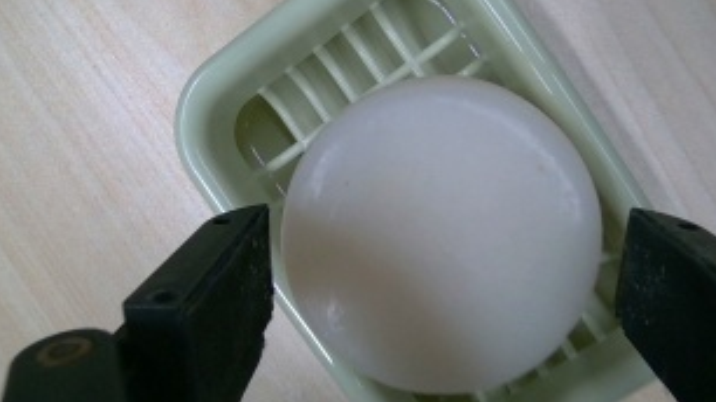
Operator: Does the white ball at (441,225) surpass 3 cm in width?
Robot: Yes.
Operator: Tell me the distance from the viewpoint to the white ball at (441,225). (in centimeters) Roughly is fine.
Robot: 10
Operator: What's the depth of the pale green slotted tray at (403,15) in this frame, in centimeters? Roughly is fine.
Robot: 13
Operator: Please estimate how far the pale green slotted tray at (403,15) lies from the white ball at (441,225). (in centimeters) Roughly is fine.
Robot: 6
